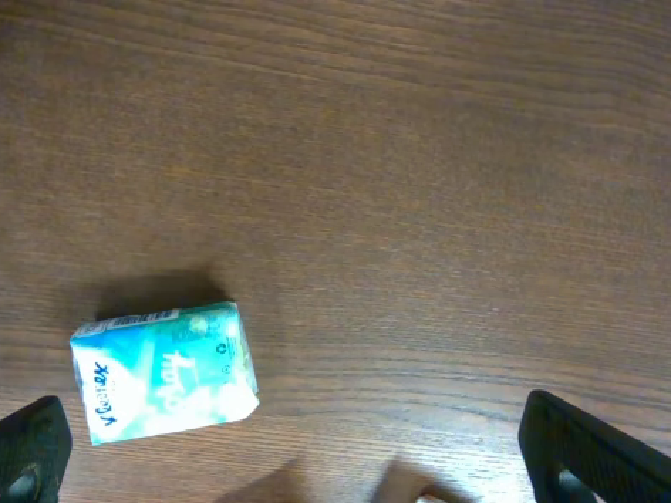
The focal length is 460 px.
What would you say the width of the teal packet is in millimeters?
Approximately 75 mm.
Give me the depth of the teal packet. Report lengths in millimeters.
201 mm from the camera.
